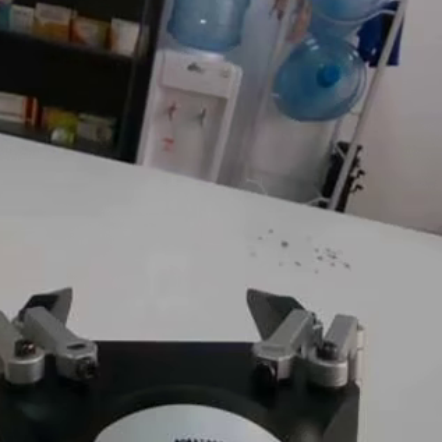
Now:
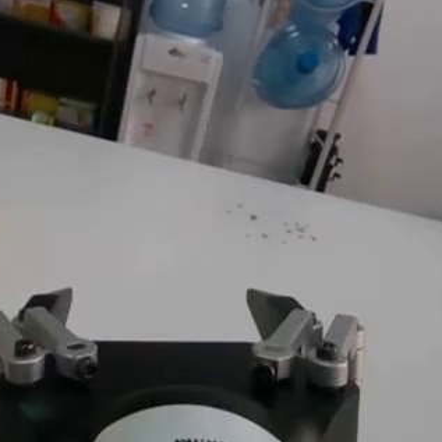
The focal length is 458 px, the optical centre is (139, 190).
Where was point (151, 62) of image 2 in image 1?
[170, 77]
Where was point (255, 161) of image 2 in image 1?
[276, 173]
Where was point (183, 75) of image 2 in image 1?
[202, 91]
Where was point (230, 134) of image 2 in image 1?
[250, 147]
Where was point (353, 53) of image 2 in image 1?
[374, 65]
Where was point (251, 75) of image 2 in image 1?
[271, 89]
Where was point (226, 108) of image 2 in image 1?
[245, 121]
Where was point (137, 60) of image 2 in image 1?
[156, 76]
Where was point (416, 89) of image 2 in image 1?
[439, 99]
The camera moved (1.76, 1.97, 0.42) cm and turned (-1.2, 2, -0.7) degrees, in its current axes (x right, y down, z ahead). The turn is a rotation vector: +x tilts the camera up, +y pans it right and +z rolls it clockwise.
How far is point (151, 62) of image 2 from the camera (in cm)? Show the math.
Match in image 1: (170, 77)
Lens distortion: small
With the camera's turn undone = (170, 77) rotated by (1.2, -2, 0.7) degrees = (156, 67)
Parallax in x = 156 - 151 = 5 px, too small to triangulate
Depth by eye ~ 152.1 cm
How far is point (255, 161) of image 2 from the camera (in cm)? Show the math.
Match in image 1: (276, 173)
Lens distortion: small
With the camera's turn undone = (276, 173) rotated by (1.2, -2, 0.7) degrees = (259, 165)
Parallax in x = 259 - 255 = 4 px, too small to triangulate
Depth by eye ~ 200.0 cm
